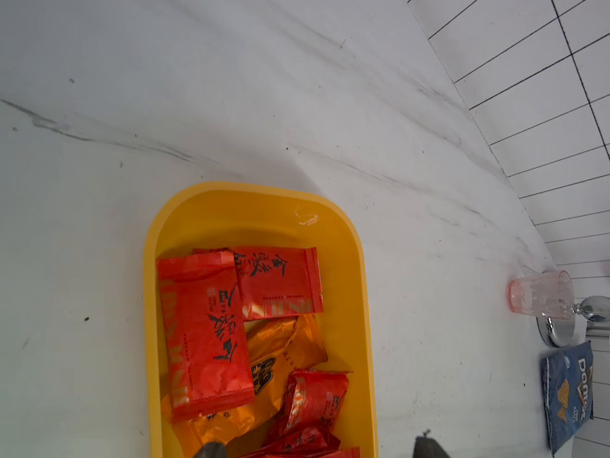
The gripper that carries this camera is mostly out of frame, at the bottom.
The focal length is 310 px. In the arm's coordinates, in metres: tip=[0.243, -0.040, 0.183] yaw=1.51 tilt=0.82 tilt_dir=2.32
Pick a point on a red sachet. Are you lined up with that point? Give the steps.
Red sachet: pixel (211, 377)
Going straight down, the gripper lands at: (177, 370)
Offset right in the image: about 0.021 m
Offset up in the image: about -0.006 m
Image right, in the arm's axes = (cos(yaw), sin(yaw)) = (cos(1.51), sin(1.51)) = (0.061, 0.998)
Image up, in the arm's axes = (-sin(yaw), cos(yaw)) = (-0.998, 0.061)
Move = offset right * image right + offset up * image up = 0.021 * (0.061, 0.998) + (-0.006) * (-0.998, 0.061) = (0.007, 0.021) m
Goal = tip + move = (0.243, -0.040) + (0.007, 0.021) = (0.250, -0.019) m
Distance to move = sqrt(0.007^2 + 0.021^2) = 0.022 m
Lined up (within 0.02 m)? 0.022 >= 0.02, so no
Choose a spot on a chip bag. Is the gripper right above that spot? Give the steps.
Chip bag: pixel (285, 344)
Going straight down, the gripper lands at: (177, 370)
Offset right in the image: about 0.087 m
Offset up in the image: about 0.008 m
Image right, in the arm's axes = (cos(yaw), sin(yaw)) = (cos(1.51), sin(1.51)) = (0.061, 0.998)
Image up, in the arm's axes = (-sin(yaw), cos(yaw)) = (-0.998, 0.061)
Move = offset right * image right + offset up * image up = 0.087 * (0.061, 0.998) + 0.008 * (-0.998, 0.061) = (-0.003, 0.087) m
Goal = tip + move = (0.243, -0.040) + (-0.003, 0.087) = (0.240, 0.047) m
Distance to move = sqrt((-0.003)^2 + 0.087^2) = 0.087 m
Lined up (within 0.02 m)? 0.087 >= 0.02, so no
